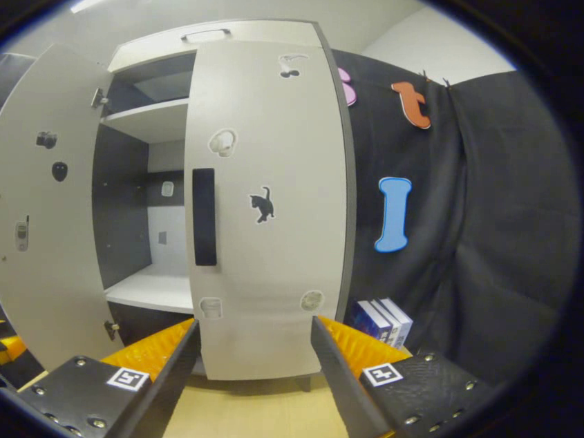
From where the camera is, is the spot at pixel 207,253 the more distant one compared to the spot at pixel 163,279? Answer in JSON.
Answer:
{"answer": false}
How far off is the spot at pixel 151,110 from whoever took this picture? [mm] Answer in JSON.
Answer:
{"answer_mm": 328}
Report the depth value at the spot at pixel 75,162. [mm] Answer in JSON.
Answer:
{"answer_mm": 235}
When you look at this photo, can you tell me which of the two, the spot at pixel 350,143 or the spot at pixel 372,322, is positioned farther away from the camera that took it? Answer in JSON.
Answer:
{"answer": "spot at pixel 372,322"}
